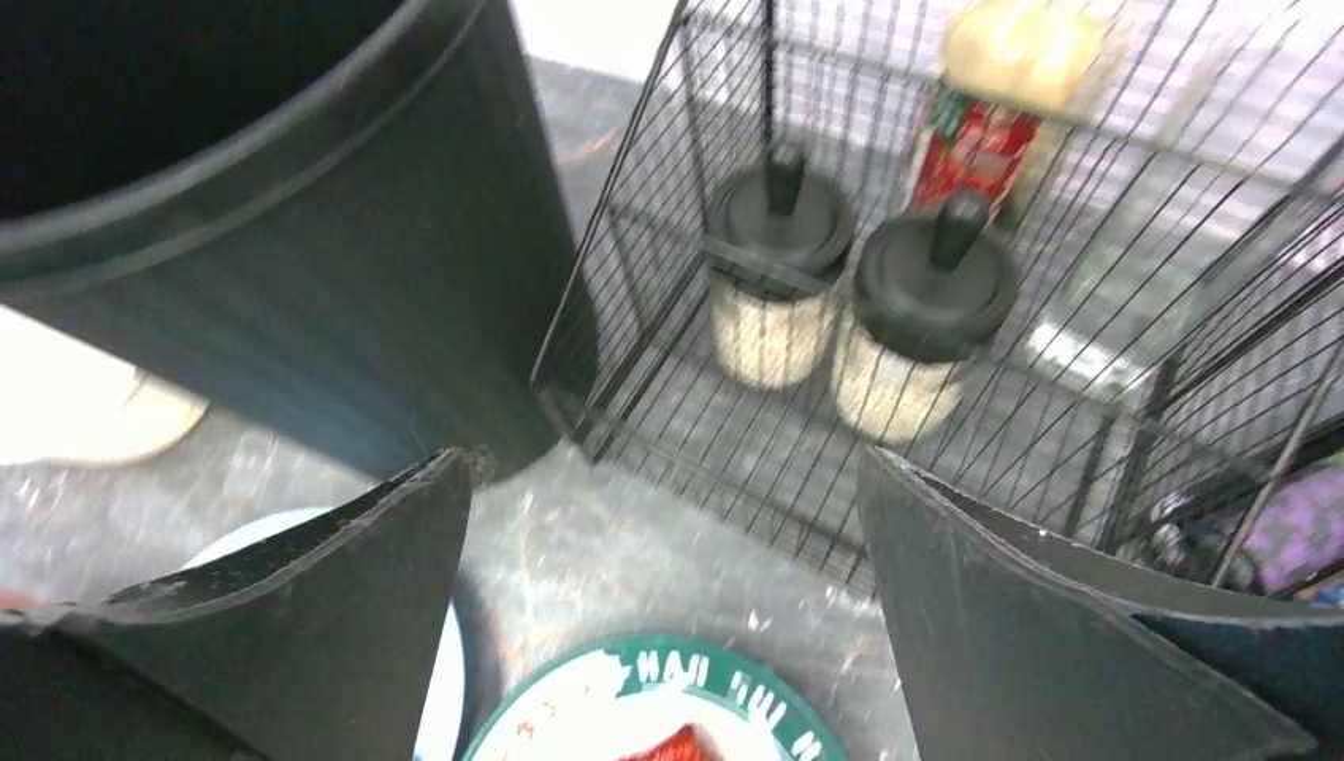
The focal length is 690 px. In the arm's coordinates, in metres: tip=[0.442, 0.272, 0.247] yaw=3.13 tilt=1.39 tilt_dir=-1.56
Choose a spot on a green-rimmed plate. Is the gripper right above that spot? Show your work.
Green-rimmed plate: pixel (614, 696)
Going straight down, the gripper lands at: (717, 632)
Offset right in the image: about -0.052 m
Offset up in the image: about -0.032 m
Image right, in the arm's axes = (cos(yaw), sin(yaw)) = (cos(3.13), sin(3.13)) = (-1.000, 0.012)
Image up, in the arm's axes = (-sin(yaw), cos(yaw)) = (-0.012, -1.000)
Move = offset right * image right + offset up * image up = -0.052 * (-1.000, 0.012) + (-0.032) * (-0.012, -1.000) = (0.052, 0.031) m
Target = tip + move = (0.442, 0.272) + (0.052, 0.031) = (0.494, 0.303) m
Distance to move = sqrt(0.052^2 + 0.031^2) = 0.061 m
Lined up (within 0.02 m)? 0.061 >= 0.02, so no
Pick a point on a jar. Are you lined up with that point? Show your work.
Jar: pixel (935, 276)
Going straight down, the gripper lands at: (717, 632)
Offset right in the image: about 0.095 m
Offset up in the image: about 0.105 m
Image right, in the arm's axes = (cos(yaw), sin(yaw)) = (cos(3.13), sin(3.13)) = (-1.000, 0.012)
Image up, in the arm's axes = (-sin(yaw), cos(yaw)) = (-0.012, -1.000)
Move = offset right * image right + offset up * image up = 0.095 * (-1.000, 0.012) + 0.105 * (-0.012, -1.000) = (-0.096, -0.104) m
Target = tip + move = (0.442, 0.272) + (-0.096, -0.104) = (0.346, 0.168) m
Distance to move = sqrt((-0.096)^2 + (-0.104)^2) = 0.142 m
Lined up (within 0.02 m)? 0.142 >= 0.02, so no
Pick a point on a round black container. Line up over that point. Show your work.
Round black container: pixel (287, 225)
Going straight down, the gripper lands at: (717, 632)
Offset right in the image: about -0.101 m
Offset up in the image: about 0.067 m
Image right, in the arm's axes = (cos(yaw), sin(yaw)) = (cos(3.13), sin(3.13)) = (-1.000, 0.012)
Image up, in the arm's axes = (-sin(yaw), cos(yaw)) = (-0.012, -1.000)
Move = offset right * image right + offset up * image up = -0.101 * (-1.000, 0.012) + 0.067 * (-0.012, -1.000) = (0.100, -0.068) m
Target = tip + move = (0.442, 0.272) + (0.100, -0.068) = (0.542, 0.204) m
Distance to move = sqrt(0.100^2 + (-0.068)^2) = 0.121 m
Lined up to begin with (within 0.02 m)? 0.121 >= 0.02, so no
